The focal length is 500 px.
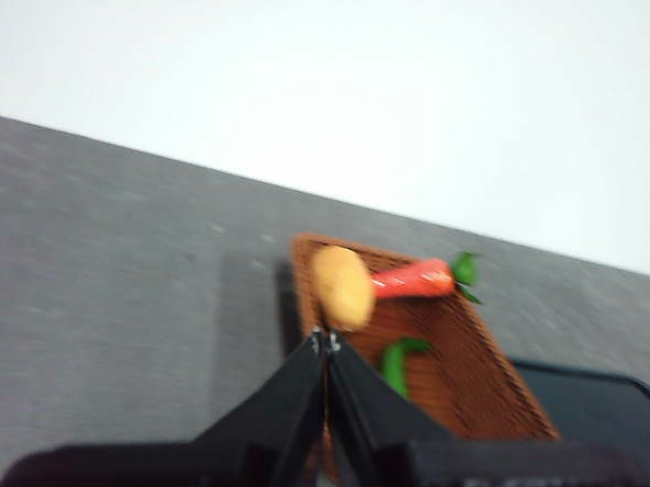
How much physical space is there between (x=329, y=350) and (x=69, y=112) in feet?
2.337

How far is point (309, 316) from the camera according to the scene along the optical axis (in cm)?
40.8

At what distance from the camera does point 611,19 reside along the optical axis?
764mm

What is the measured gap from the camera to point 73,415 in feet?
1.081

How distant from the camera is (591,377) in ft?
1.972

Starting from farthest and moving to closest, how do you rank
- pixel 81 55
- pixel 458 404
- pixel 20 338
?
pixel 81 55 → pixel 458 404 → pixel 20 338

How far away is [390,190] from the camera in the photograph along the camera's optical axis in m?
0.859

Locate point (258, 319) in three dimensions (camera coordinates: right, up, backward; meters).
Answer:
(-0.065, -0.075, -0.485)

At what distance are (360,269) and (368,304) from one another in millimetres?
36

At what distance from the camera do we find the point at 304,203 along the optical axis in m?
0.782

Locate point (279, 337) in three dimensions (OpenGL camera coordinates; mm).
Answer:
(-43, -89, -472)

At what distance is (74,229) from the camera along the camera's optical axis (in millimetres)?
512

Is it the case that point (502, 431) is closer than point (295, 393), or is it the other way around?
point (295, 393)

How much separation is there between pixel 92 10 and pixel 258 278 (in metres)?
0.408

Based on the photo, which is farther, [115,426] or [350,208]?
[350,208]

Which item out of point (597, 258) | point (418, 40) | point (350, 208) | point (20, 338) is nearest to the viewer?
point (20, 338)

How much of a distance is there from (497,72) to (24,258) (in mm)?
687

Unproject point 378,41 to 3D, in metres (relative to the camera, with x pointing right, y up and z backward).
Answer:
(0.076, 0.291, -0.719)

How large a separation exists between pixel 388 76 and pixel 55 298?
0.547 m

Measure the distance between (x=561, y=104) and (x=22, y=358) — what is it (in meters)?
0.824

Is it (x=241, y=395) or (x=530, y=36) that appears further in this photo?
(x=530, y=36)

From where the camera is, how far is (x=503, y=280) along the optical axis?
2.574 ft

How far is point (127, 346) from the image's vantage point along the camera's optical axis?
39.8 centimetres
